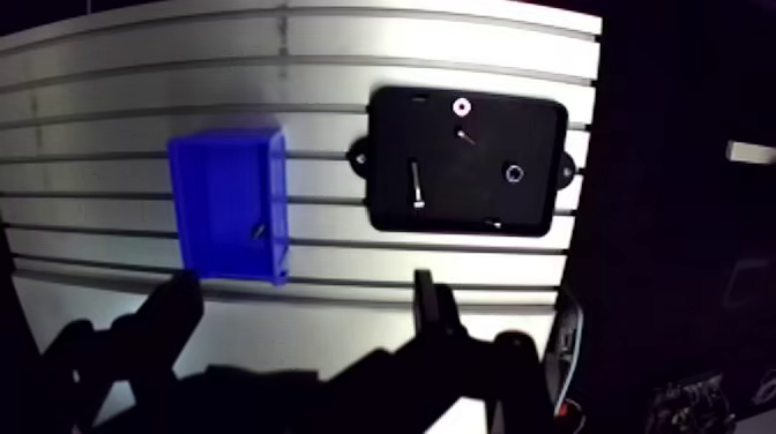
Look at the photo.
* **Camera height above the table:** 17.6 inches.
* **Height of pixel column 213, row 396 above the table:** 14.9 inches.
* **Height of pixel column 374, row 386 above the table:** 14.7 inches.
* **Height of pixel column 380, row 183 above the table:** 0.0 inches.
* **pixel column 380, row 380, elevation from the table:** 14.6 inches.
